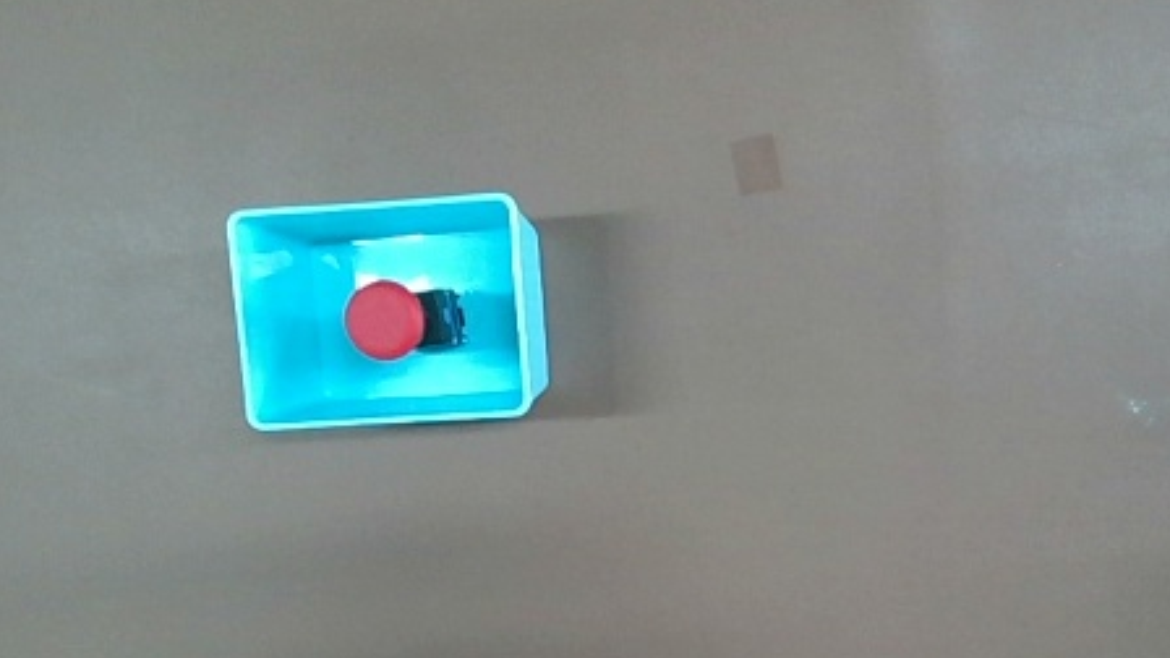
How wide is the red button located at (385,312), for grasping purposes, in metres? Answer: about 0.04 metres
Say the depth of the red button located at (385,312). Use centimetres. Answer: about 48 centimetres
